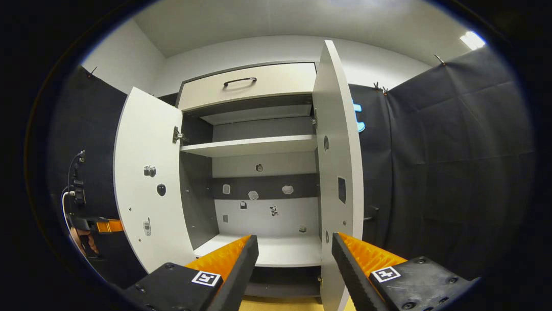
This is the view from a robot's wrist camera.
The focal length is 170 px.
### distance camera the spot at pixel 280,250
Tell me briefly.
432 mm or so.

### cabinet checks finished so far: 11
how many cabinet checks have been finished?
11 checks

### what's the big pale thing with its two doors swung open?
it's a cabinet with shelves inside.

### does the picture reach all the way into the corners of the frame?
no, the corners are black because the wide lens gives a rounded view.

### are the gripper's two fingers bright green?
no, they're orange and black

